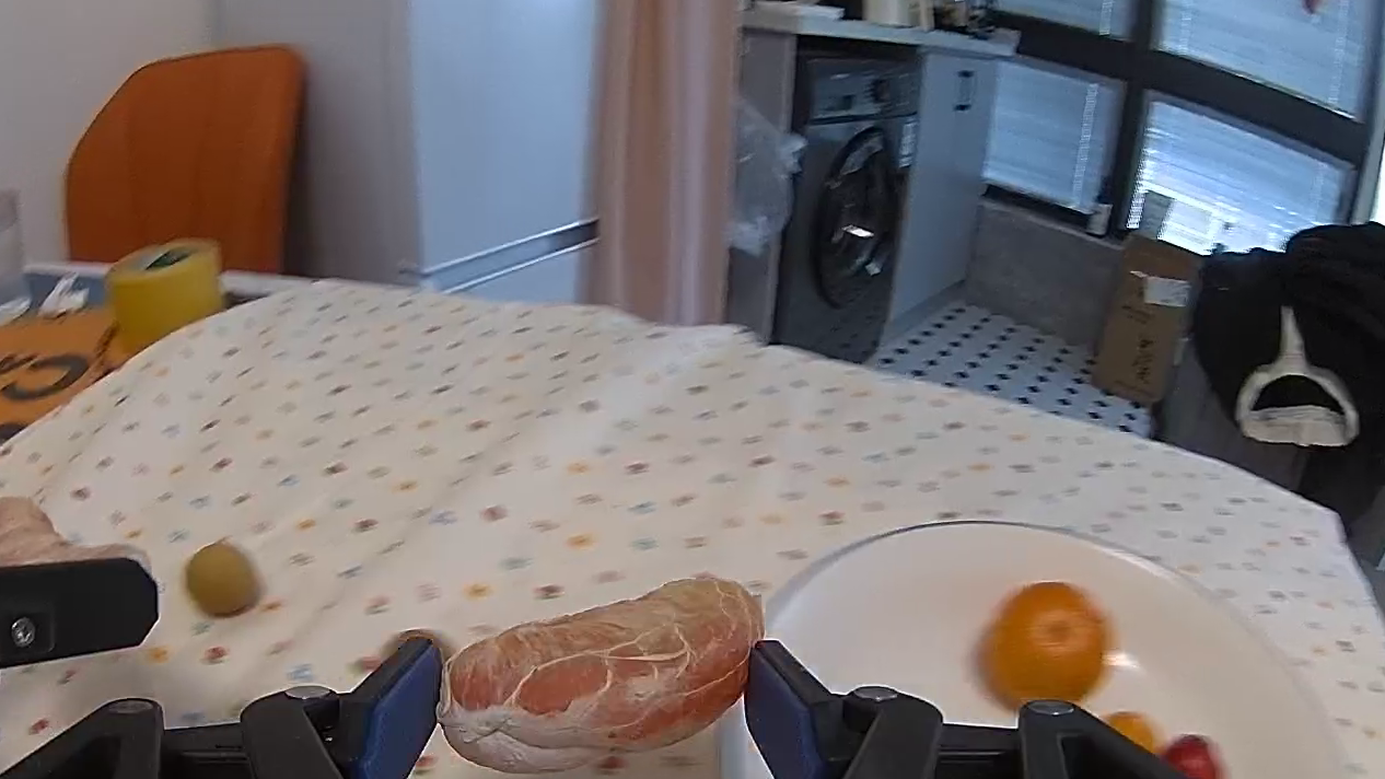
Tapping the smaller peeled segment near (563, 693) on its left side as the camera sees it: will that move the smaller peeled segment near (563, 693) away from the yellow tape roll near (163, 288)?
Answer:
yes
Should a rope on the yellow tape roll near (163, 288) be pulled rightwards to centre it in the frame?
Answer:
yes
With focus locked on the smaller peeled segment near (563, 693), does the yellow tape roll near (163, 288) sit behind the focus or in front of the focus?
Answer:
behind the focus
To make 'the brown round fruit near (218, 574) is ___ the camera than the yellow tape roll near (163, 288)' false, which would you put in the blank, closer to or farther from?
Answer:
farther from
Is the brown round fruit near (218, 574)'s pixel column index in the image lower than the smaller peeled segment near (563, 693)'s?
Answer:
yes
